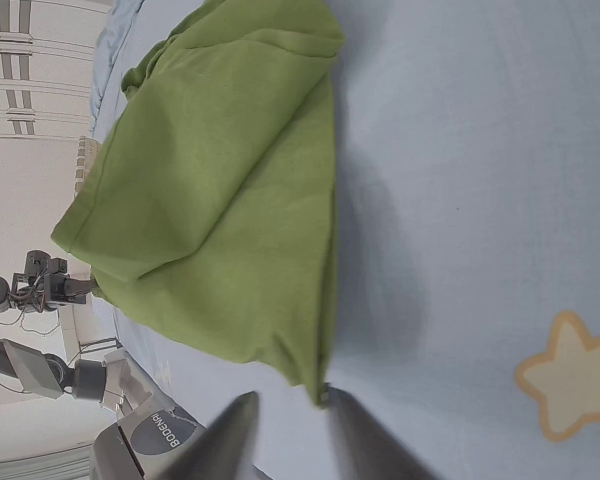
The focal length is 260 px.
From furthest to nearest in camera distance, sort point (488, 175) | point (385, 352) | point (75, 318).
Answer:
point (75, 318)
point (385, 352)
point (488, 175)

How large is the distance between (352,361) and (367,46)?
128mm

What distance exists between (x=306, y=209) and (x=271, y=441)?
14.2 cm

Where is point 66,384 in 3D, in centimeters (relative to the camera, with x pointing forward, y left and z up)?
(32.0, 42.4, -25.5)

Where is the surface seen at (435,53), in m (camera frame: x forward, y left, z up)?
(0.074, -0.047, 0.065)

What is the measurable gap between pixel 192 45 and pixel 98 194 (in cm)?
10.0

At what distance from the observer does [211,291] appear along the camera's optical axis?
4.86 inches

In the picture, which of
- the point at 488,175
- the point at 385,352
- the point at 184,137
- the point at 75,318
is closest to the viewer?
the point at 488,175

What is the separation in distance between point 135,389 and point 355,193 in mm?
442

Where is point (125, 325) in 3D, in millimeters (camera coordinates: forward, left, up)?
(392, 312, -149)

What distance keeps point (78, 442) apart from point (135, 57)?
3740 millimetres

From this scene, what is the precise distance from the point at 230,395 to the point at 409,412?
0.435 feet

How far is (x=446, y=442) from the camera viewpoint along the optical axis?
6.9 centimetres

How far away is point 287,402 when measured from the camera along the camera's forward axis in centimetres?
12.4

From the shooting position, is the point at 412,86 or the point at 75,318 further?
the point at 75,318

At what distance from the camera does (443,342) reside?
7.4cm

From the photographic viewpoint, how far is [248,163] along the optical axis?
0.348 ft

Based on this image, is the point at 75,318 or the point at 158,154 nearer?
the point at 158,154

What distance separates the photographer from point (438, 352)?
0.247 ft

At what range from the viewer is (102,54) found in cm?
69.1

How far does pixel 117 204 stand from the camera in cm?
12.6

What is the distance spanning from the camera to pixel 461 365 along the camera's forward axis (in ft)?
0.229
